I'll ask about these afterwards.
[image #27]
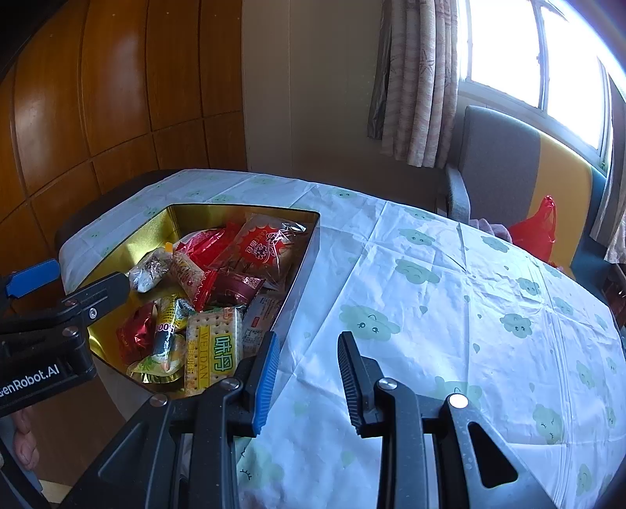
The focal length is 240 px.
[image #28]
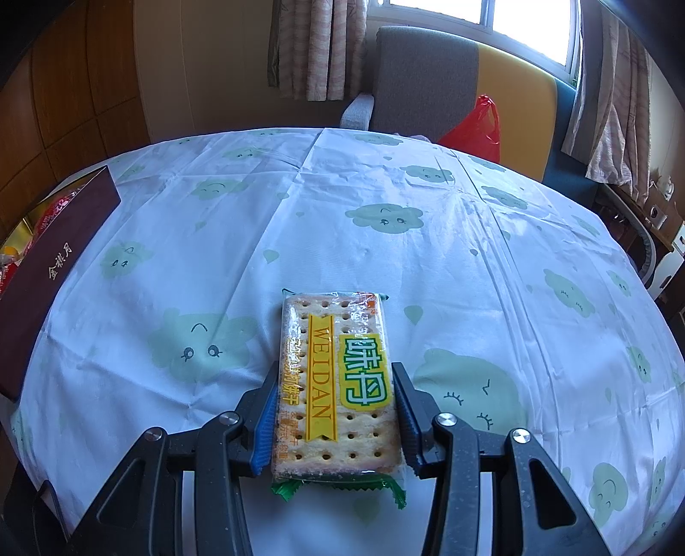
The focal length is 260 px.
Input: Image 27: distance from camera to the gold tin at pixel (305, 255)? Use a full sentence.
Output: The gold tin at pixel (305, 255) appears at a camera distance of 24.3 centimeters.
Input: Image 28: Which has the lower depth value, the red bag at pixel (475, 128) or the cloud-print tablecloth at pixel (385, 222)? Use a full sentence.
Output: In the depth comparison of the red bag at pixel (475, 128) and the cloud-print tablecloth at pixel (385, 222), the closer one is the cloud-print tablecloth.
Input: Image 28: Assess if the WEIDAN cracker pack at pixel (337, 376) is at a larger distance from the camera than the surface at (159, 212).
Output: no
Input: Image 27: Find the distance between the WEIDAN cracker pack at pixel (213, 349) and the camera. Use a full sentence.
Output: The WEIDAN cracker pack at pixel (213, 349) lies at roughly 18.2 centimeters from the camera.
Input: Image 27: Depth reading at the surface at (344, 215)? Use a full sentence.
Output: Looking through the camera, the surface at (344, 215) is about 42.5 centimeters away.
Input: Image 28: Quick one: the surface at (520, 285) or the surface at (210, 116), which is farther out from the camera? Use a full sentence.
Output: Of the surface at (210, 116) and the surface at (520, 285), the one with the larger depth is the surface at (210, 116).
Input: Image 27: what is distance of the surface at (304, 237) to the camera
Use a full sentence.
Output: From where the picture was taken, the surface at (304, 237) is about 29.9 centimeters away.
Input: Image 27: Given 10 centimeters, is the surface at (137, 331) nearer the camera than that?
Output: no
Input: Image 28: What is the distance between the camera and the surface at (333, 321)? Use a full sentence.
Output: Measured from the camera, the surface at (333, 321) is 12.2 centimeters away.
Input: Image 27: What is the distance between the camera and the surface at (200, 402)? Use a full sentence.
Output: The depth of the surface at (200, 402) is 6.7 centimeters.
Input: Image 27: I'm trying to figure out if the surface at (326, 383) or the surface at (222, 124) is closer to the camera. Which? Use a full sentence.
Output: For the surface at (326, 383) versus the surface at (222, 124), closer to the camera is the surface at (326, 383).
